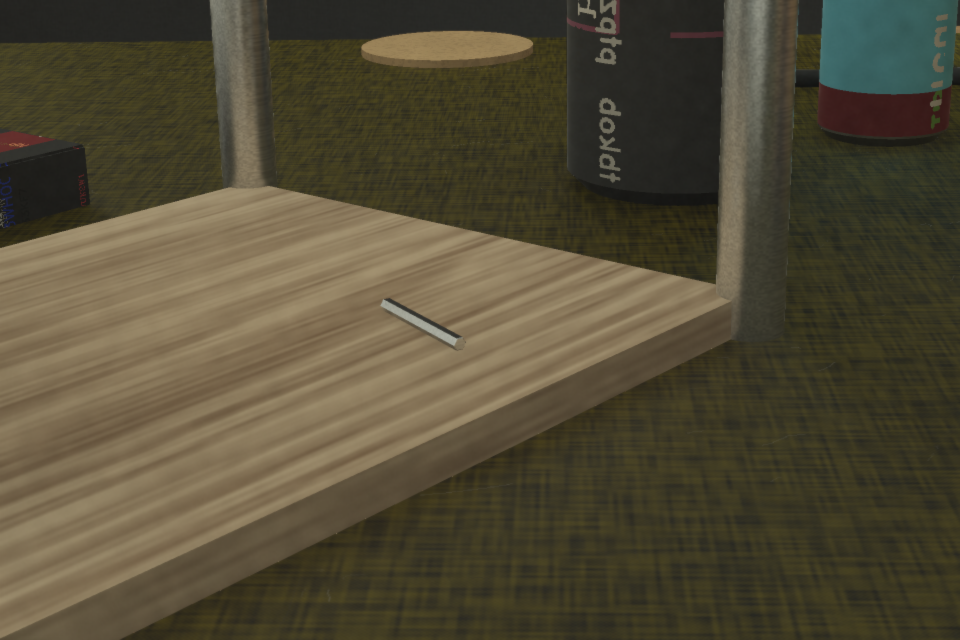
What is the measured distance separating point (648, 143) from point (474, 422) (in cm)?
22.7

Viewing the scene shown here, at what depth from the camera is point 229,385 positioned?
0.398 m

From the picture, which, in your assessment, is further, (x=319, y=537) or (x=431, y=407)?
(x=431, y=407)

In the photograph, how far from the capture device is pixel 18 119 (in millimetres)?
748

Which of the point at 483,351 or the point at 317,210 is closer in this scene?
the point at 483,351

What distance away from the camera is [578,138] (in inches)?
23.54

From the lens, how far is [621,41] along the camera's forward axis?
56.9cm

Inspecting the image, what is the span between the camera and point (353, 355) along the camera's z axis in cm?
41.6

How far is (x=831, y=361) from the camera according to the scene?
0.437 m

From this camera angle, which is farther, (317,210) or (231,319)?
(317,210)

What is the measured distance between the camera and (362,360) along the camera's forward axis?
0.412 metres

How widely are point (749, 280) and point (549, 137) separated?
0.851ft

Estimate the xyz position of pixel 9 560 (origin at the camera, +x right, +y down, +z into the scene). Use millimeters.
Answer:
(-89, 46, 313)

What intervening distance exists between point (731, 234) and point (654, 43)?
13.9 cm

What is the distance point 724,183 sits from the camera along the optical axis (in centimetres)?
44.4

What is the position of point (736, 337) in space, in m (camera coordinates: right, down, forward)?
(0.070, 0.005, 0.453)

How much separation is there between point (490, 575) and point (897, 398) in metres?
0.136
